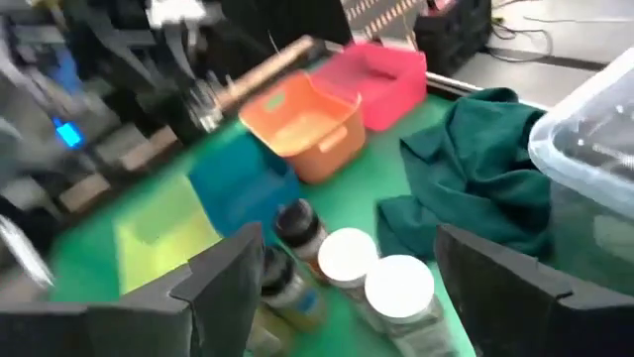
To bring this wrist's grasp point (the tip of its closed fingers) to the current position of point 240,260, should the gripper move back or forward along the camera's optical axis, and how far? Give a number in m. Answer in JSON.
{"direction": "back", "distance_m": 0.025}

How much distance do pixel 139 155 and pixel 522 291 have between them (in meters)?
0.905

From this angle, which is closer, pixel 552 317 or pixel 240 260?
pixel 552 317

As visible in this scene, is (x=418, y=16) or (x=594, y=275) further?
(x=418, y=16)

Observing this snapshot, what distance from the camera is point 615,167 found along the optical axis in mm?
174

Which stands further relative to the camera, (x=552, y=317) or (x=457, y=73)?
(x=457, y=73)

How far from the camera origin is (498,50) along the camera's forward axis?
6.564 ft

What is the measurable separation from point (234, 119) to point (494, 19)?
223.1cm

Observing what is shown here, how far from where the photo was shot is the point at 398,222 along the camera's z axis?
34.2cm

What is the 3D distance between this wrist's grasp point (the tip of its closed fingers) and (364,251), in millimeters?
143

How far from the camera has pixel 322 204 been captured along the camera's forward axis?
0.452 metres

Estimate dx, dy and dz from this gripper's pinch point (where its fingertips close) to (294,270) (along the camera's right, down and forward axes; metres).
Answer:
(-0.032, 0.061, 0.177)

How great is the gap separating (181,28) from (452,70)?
2.110m

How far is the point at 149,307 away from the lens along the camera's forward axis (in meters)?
0.055

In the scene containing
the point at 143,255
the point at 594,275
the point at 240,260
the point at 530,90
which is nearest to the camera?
the point at 240,260

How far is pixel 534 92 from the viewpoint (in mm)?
1621

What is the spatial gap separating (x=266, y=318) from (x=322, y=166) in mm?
228

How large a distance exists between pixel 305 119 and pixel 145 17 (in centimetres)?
34.0

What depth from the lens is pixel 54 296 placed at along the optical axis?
550mm

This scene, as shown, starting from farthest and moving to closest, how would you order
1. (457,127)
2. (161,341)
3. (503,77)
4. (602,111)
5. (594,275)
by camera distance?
(503,77), (457,127), (594,275), (602,111), (161,341)

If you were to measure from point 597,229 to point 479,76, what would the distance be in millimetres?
1938

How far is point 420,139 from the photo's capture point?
0.446 m

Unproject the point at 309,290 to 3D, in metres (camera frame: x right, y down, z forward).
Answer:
(-0.009, 0.103, 0.304)

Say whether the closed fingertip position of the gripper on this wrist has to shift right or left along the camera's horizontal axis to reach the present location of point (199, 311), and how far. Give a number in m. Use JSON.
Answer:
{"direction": "left", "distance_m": 0.034}

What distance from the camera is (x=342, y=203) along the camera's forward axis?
17.21 inches

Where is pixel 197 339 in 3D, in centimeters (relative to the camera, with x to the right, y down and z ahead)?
(-2.4, 3.2, 6.3)

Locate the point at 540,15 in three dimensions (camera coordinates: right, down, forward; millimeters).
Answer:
(1409, -1053, 2025)
